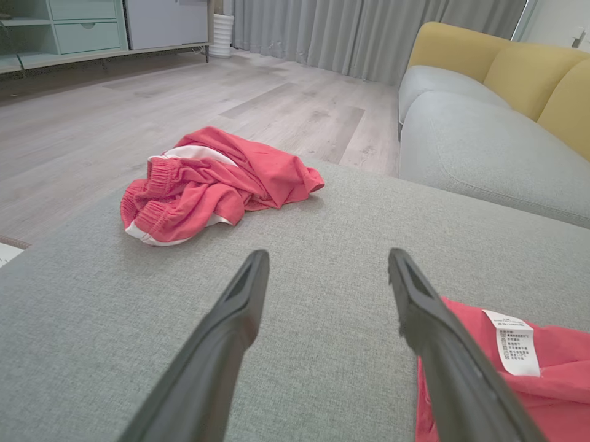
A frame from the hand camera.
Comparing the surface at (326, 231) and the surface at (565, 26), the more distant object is the surface at (565, 26).
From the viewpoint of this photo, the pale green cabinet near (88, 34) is 1.709 metres away.
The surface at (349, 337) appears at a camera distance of 0.225 metres.
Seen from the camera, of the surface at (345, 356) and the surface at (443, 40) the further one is the surface at (443, 40).
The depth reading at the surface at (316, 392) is 0.194 metres.
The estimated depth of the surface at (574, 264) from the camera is 0.317 metres.
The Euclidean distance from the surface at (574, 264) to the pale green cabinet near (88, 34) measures 2.260 metres.
